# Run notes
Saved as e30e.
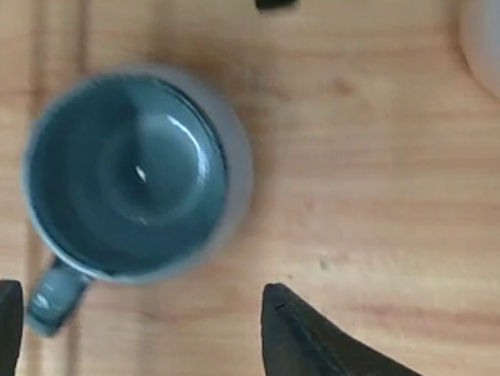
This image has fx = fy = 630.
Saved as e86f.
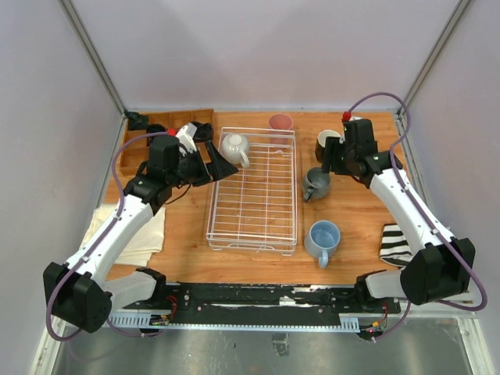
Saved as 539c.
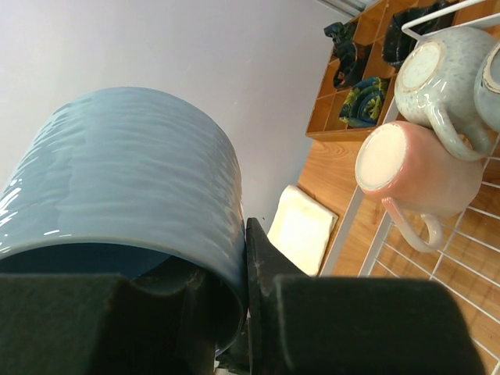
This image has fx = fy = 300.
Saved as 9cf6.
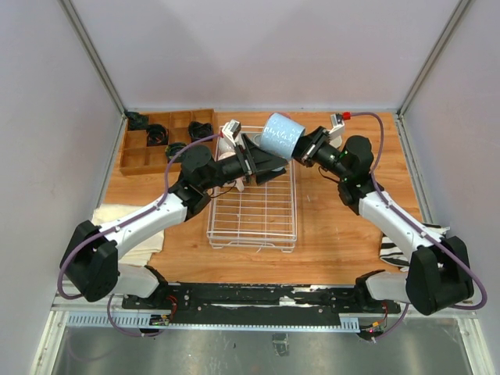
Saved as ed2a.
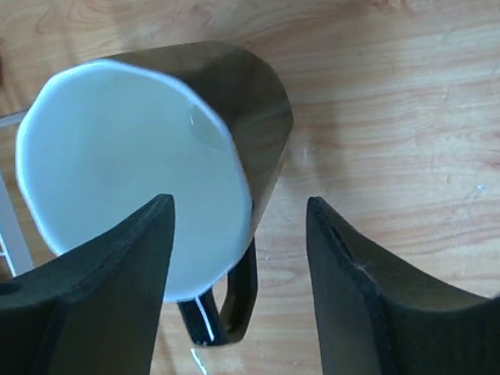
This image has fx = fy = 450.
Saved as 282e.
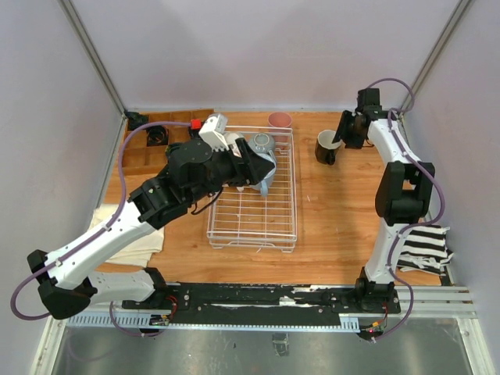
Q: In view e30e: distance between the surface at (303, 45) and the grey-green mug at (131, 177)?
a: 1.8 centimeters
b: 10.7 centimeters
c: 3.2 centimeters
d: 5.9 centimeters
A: b
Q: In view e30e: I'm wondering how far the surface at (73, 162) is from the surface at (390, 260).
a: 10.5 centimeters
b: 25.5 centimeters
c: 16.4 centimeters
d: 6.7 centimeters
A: c
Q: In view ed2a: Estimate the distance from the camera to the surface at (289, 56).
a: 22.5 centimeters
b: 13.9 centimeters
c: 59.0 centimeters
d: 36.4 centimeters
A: a
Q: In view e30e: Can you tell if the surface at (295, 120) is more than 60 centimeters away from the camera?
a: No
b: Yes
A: a
